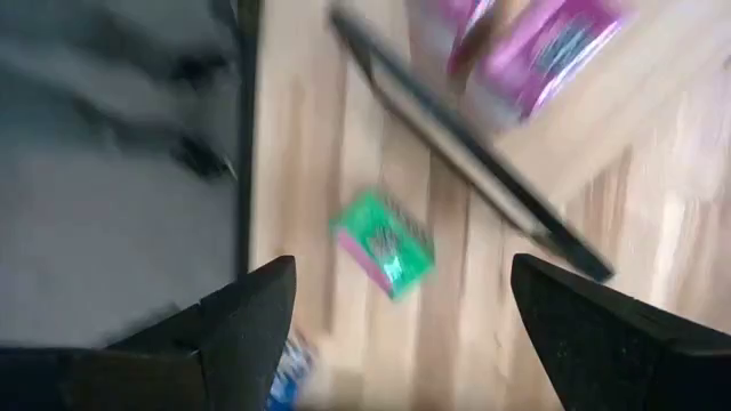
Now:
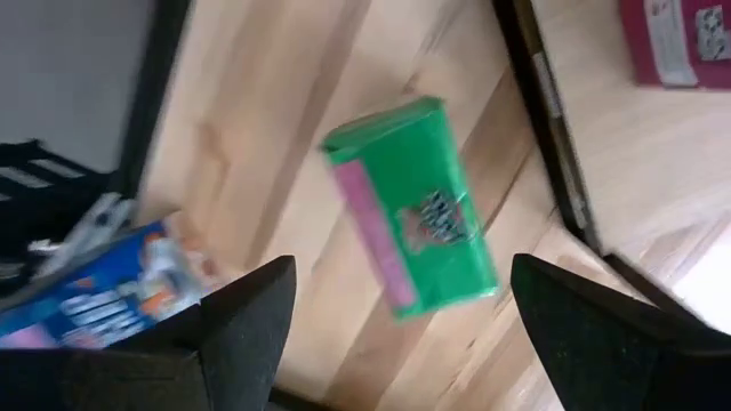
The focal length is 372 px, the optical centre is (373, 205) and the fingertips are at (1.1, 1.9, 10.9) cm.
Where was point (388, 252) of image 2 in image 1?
[378, 273]
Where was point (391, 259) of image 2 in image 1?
[381, 275]
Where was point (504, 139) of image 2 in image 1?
[448, 192]
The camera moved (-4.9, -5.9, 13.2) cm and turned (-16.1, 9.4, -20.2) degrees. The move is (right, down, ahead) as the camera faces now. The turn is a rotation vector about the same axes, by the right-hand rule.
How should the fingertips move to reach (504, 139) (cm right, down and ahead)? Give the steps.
Match in image 1: (448, 192)
Lens distortion: small
With the camera's turn undone = (448, 192) rotated by (16.1, -9.4, 20.2) degrees = (407, 104)
Shift in x = 407 - 504 = -97 px
Pixels from centre = 407 - 373 = 34 px
Depth = (focal length * move right - pixels from centre * move ahead) / shift = (372 * (-4.9) - 34 * 13.2) / (-97) = (-1822.8 - 448.8) / (-97) = -2271.6 / (-97) = 23.4 cm
Right of the camera = (x - centre x) * depth / focal length = (504 - 373) * 23.4 / 372 = 8.2 cm
Down from the camera = (y - centre y) * depth / focal length = (139 - 205) * 23.4 / 372 = -4.2 cm
From the fingertips = (right, down, depth) - fingertips = (8.2, -4.2, 23.4) - (1.1, 1.9, 10.9) = (7.1, -6.1, 12.5) cm
Between the fingers? no
